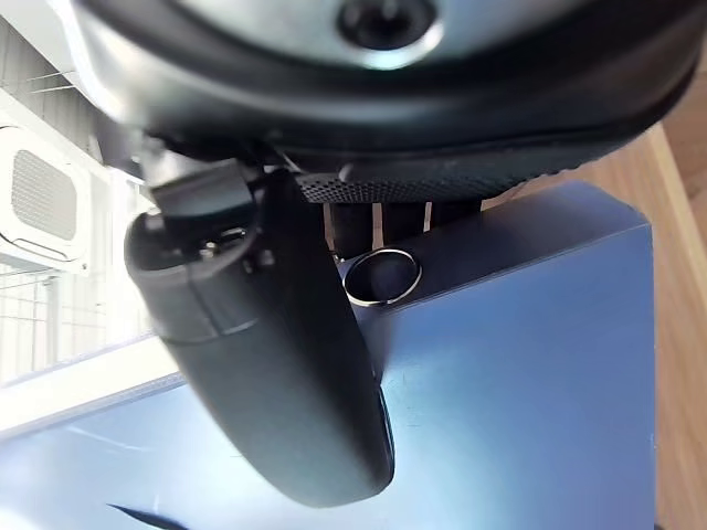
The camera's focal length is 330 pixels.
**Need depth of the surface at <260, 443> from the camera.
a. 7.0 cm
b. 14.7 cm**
a

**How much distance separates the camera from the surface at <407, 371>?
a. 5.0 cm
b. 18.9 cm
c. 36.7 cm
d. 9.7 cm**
d

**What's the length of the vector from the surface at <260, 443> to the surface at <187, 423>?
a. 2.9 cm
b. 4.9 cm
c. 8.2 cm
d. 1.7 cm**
b

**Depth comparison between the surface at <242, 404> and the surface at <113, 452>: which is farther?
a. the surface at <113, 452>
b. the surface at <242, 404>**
a

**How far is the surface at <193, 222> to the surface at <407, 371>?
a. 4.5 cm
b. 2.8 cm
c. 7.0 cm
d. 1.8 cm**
c

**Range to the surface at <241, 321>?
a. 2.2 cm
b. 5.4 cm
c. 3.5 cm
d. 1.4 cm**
b

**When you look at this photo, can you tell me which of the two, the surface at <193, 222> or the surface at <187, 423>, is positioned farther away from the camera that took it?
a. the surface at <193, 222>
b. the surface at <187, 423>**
b

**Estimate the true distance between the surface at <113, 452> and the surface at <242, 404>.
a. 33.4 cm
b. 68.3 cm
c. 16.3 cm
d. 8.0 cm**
d

